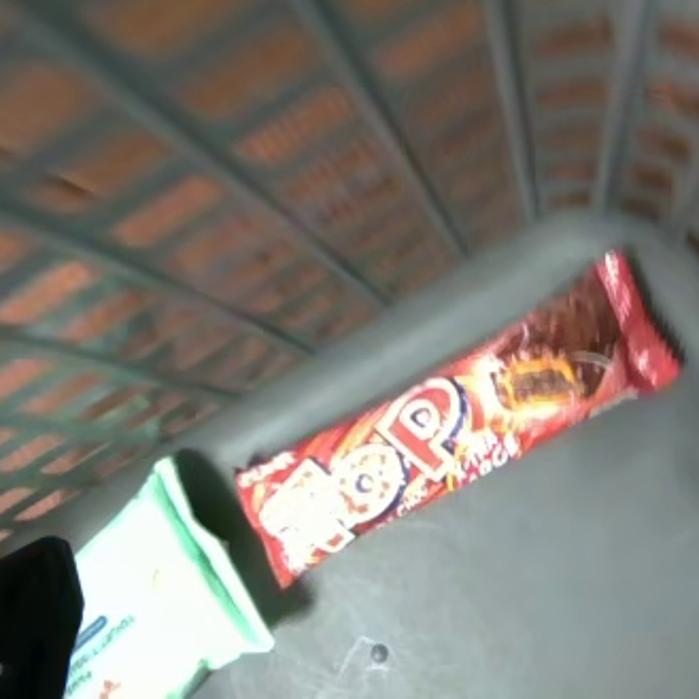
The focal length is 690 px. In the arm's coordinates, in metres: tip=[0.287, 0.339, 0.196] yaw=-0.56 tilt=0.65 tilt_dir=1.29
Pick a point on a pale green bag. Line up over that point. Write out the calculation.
Pale green bag: at (171, 627)
Where the gripper would land: (496, 496)
Offset right in the picture ≈ -0.123 m
Offset up in the picture ≈ -0.051 m
Picture right, in the arm's axes = (cos(yaw), sin(yaw)) = (cos(-0.56), sin(-0.56)) = (0.847, -0.531)
Picture up, in the arm's axes = (-sin(yaw), cos(yaw)) = (0.531, 0.847)
Move = offset right * picture right + offset up * picture up = -0.123 * (0.847, -0.531) + (-0.051) * (0.531, 0.847) = (-0.131, 0.022) m
New position = tip + move = (0.287, 0.339) + (-0.131, 0.022) = (0.156, 0.361) m
Distance to move = sqrt((-0.131)^2 + 0.022^2) = 0.133 m
Lined up to begin with (within 0.02 m)? 0.133 >= 0.02, so no
